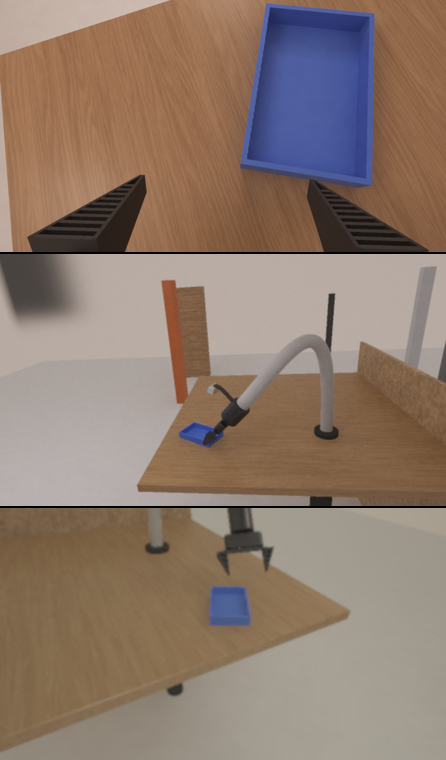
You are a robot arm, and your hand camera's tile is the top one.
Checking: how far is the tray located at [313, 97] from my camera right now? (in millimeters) 239 millimeters
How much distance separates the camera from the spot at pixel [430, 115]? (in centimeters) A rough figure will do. 23 centimeters
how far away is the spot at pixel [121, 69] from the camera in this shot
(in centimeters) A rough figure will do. 26 centimeters
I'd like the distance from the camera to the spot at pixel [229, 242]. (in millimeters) 210 millimeters
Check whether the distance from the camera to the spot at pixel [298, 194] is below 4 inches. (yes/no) no
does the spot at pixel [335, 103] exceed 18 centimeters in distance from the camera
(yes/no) yes
